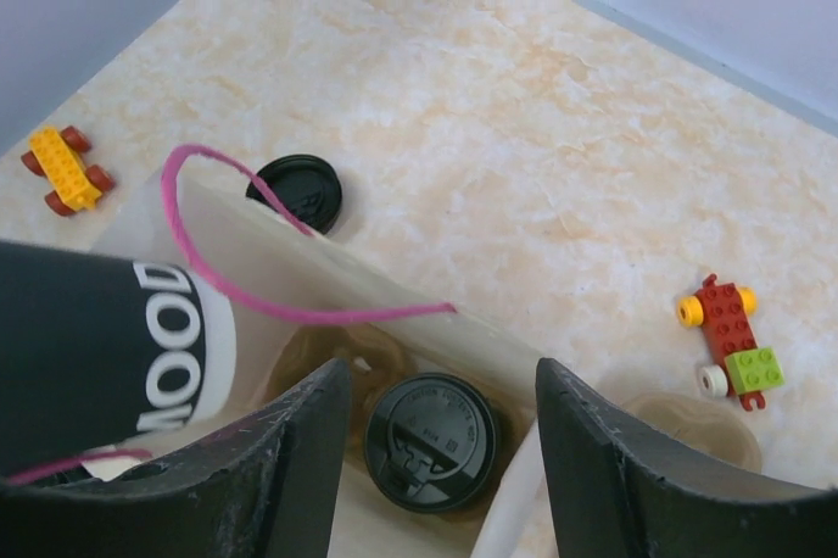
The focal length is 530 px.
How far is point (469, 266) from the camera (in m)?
0.516
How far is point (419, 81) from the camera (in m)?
0.592
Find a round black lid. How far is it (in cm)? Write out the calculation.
Location: (433, 437)
Endpoints: (431, 373), (431, 512)
Size in pixels = 512 - 373 = 139 px
Real size ~ 8.6 cm
Depth = focal length * real size / size in pixels = 530 * 8.6 / 139 = 32.8 cm
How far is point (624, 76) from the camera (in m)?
0.579
